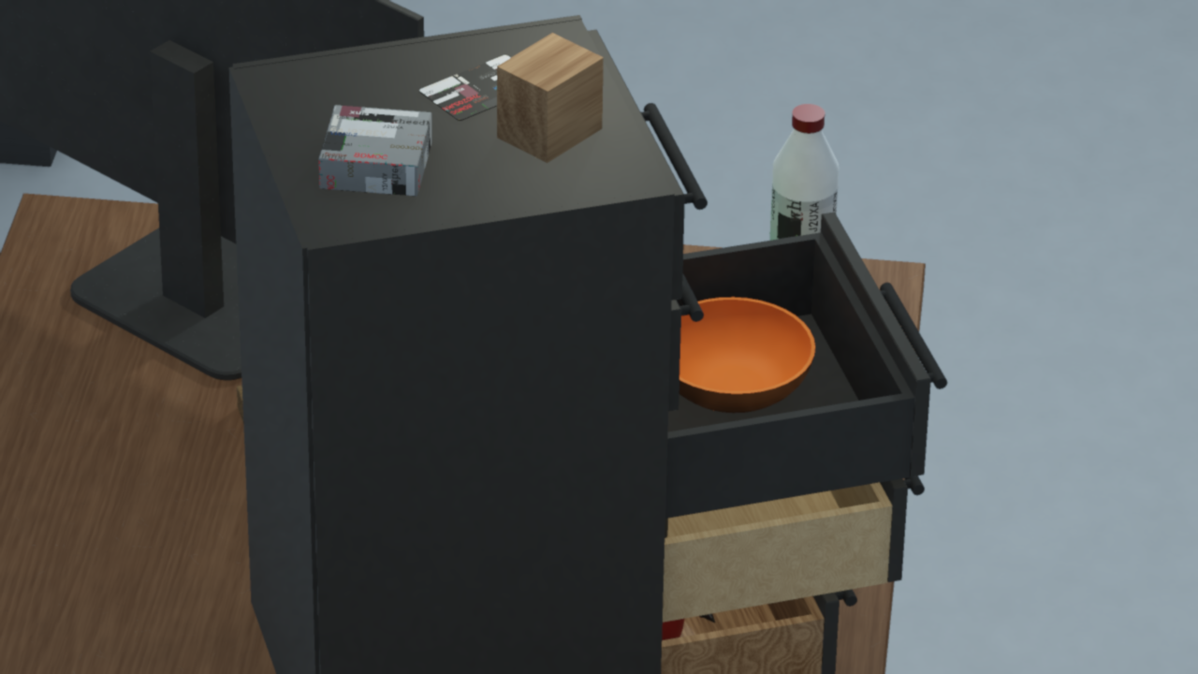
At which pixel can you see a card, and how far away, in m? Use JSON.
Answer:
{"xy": [467, 91], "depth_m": 3.538}

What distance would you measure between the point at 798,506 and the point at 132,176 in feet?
2.57

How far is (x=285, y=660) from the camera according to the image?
374.7 cm

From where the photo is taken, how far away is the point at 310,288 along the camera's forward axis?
11.103 ft

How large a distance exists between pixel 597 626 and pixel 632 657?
4.9 cm

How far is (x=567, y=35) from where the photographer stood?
11.836 feet

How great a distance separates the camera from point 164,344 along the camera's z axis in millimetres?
4168

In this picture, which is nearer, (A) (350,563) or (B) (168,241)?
(A) (350,563)

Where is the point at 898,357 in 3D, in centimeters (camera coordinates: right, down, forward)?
(24.1, 1.6, 365.7)

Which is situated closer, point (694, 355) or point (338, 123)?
point (338, 123)

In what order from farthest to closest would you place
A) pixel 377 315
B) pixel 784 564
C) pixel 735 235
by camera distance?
pixel 735 235 → pixel 784 564 → pixel 377 315

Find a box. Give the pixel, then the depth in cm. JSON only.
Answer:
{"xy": [375, 151], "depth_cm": 342.0}

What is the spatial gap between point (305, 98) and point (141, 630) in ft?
1.86

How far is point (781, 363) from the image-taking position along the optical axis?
3.78 metres

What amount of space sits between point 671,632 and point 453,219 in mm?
533

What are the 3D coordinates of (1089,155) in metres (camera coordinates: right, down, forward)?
(0.652, -0.241, 6.022)

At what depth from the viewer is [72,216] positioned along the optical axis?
434.7cm

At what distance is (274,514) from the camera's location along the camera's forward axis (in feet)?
12.09

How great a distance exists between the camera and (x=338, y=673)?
3612 millimetres
